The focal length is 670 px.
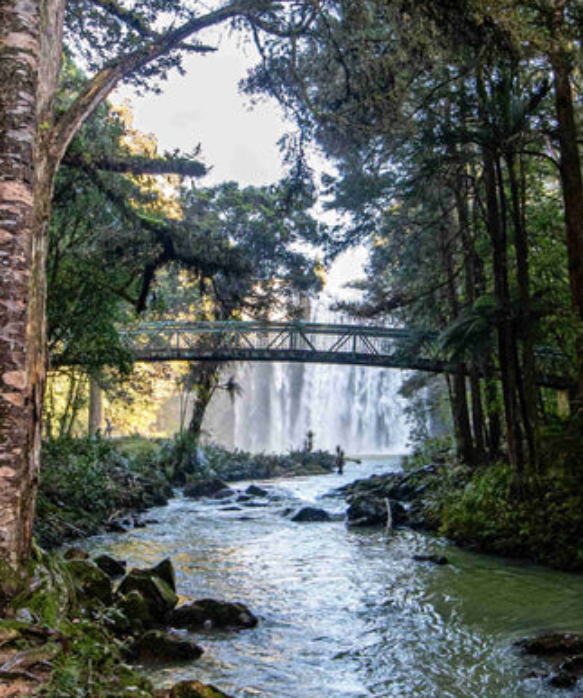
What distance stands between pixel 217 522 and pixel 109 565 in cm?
717

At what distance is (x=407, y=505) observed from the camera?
16269mm

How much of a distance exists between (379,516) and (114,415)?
22.7 meters

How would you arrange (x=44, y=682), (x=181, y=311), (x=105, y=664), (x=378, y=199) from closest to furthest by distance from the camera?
(x=44, y=682) < (x=105, y=664) < (x=378, y=199) < (x=181, y=311)

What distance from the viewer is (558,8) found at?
25.3 feet

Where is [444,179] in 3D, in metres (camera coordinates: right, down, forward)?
(3.06, -3.40, 13.22)

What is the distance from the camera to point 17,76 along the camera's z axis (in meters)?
4.41

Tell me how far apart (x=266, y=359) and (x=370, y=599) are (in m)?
16.4

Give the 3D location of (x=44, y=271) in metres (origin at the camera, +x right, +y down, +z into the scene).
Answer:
(-1.87, -0.59, 4.98)

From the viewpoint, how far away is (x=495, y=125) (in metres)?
10.4

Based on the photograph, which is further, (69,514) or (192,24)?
(69,514)

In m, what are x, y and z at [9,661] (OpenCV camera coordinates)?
(-1.34, 1.48, 3.22)

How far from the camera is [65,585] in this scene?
4568 mm

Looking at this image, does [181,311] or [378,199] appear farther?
[181,311]

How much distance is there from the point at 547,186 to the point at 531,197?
7.20 m

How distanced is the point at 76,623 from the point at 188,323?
65.9 feet

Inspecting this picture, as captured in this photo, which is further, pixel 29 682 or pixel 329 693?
pixel 329 693

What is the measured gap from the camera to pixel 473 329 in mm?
10789

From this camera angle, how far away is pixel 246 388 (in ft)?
161

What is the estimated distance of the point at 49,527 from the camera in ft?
35.7

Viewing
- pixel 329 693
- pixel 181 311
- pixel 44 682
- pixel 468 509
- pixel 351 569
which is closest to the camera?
pixel 44 682

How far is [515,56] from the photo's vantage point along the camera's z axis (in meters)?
7.38

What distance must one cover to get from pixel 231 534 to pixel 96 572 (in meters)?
7.32
